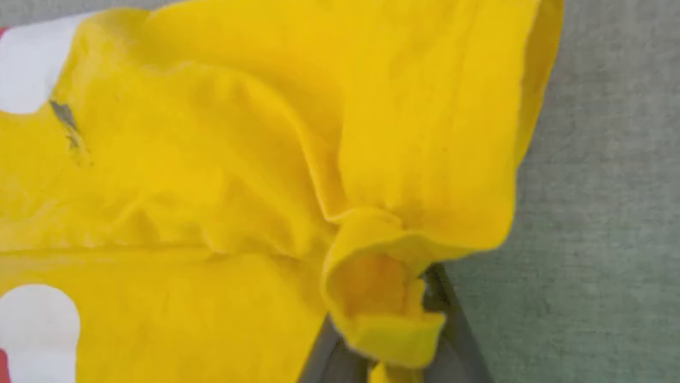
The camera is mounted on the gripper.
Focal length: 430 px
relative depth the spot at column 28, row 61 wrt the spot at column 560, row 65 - 6cm
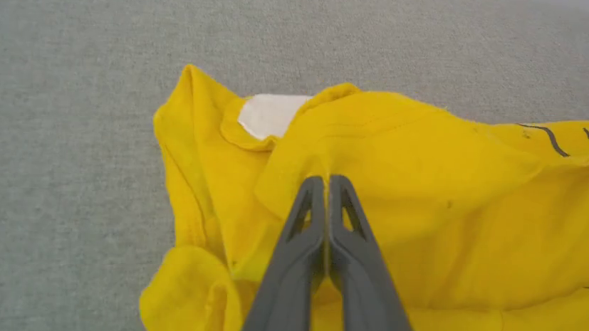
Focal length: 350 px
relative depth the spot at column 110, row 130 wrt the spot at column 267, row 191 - 4cm
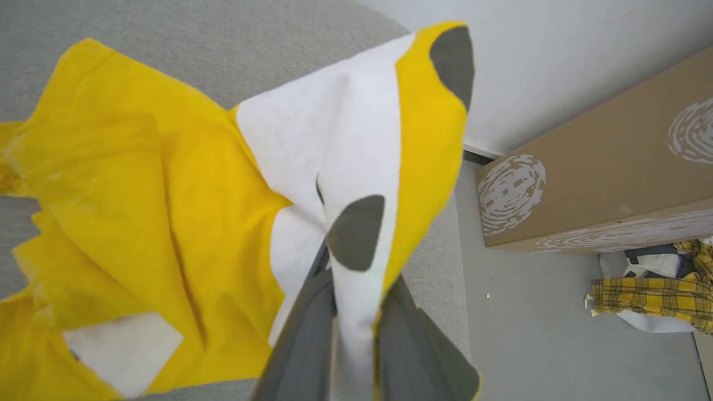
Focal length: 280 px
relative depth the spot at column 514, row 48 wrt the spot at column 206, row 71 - 24cm
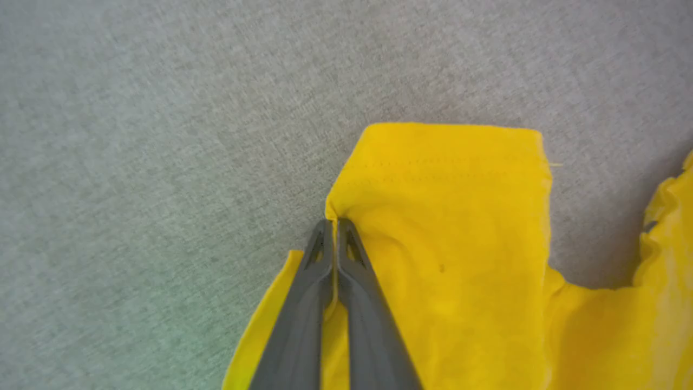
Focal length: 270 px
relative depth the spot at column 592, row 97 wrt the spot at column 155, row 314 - 3cm
